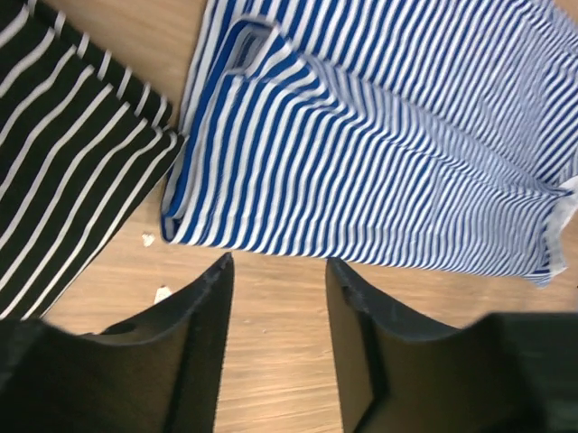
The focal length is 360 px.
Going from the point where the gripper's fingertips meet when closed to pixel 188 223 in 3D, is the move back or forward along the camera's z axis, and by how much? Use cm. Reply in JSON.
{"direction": "forward", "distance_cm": 4.6}

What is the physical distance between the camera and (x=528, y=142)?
14.34 inches

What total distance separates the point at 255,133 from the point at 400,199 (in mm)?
150

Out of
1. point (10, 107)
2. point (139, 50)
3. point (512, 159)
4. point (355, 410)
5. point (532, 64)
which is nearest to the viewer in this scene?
point (355, 410)

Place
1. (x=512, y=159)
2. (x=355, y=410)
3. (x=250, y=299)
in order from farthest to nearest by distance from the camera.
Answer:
1. (x=512, y=159)
2. (x=250, y=299)
3. (x=355, y=410)

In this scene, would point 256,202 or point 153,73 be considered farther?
point 256,202

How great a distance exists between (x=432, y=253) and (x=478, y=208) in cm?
7.1

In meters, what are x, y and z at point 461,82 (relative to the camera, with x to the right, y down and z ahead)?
(0.139, -0.110, 0.283)

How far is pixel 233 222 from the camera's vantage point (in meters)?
0.215

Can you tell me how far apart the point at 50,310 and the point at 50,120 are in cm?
10.9

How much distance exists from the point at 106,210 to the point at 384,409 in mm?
153

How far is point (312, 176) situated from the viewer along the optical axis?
0.805 ft

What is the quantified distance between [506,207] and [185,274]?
34.5cm

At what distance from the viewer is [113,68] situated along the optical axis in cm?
15.2

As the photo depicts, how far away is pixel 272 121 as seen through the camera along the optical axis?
0.702 feet

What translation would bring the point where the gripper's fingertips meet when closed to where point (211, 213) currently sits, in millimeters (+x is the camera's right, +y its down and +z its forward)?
(-42, -21, 56)

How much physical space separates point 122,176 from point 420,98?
217mm

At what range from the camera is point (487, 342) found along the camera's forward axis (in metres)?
0.039

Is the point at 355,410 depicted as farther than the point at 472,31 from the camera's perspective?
No

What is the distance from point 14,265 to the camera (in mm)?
149

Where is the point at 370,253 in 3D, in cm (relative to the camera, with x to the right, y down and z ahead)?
(6.8, 3.0, 30.0)

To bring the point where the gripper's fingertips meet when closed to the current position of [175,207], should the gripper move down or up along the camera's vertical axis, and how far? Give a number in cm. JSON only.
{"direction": "up", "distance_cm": 2.4}

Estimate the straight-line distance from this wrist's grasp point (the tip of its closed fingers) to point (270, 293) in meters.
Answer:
0.125

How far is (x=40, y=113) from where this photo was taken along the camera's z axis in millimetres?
144

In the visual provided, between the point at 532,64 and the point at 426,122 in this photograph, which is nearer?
the point at 426,122

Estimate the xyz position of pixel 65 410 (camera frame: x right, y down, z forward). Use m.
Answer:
(-0.025, 0.022, 0.040)

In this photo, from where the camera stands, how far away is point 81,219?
0.541 ft
